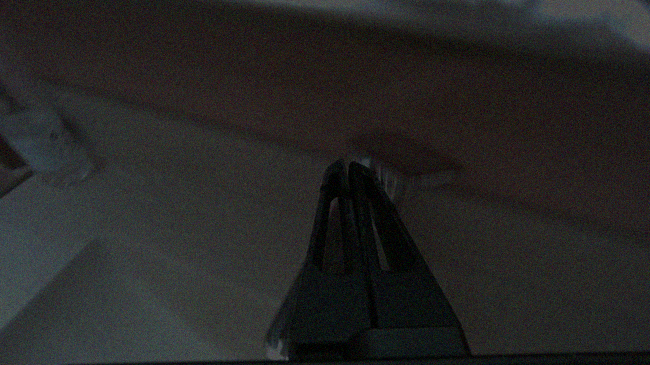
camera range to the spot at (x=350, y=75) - 26 cm
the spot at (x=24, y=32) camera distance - 42 cm
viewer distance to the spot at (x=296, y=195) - 37 cm
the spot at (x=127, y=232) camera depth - 37 cm
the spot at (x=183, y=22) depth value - 30 cm
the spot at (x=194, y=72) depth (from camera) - 33 cm
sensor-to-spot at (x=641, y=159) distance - 21 cm
